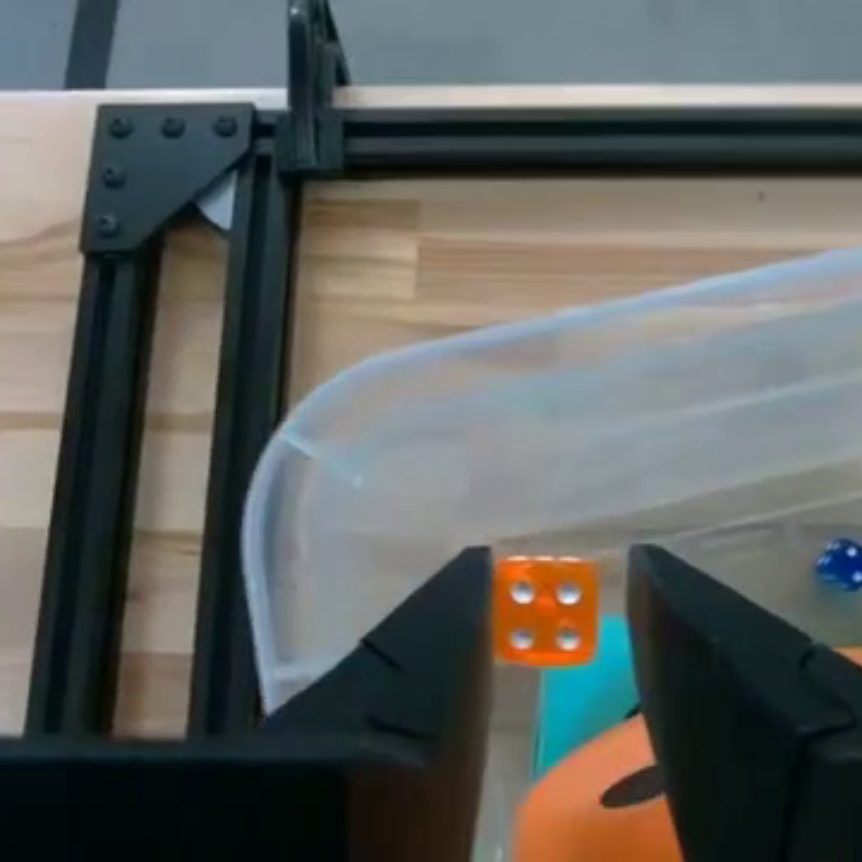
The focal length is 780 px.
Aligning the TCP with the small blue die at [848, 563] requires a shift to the right.
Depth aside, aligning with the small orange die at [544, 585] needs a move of 0.3 centimeters left and 0.2 centimeters down.
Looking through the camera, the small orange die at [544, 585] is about 11.0 centimeters away.
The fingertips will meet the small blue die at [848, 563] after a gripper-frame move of 11.1 centimeters right, 7.6 centimeters down and 14.0 centimeters forward.
